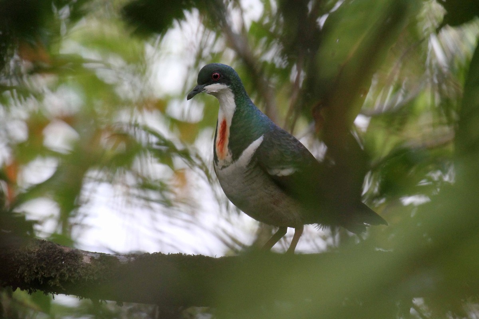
Side to side, the width of the bird at 273,166 is about 10.5 centimetres.
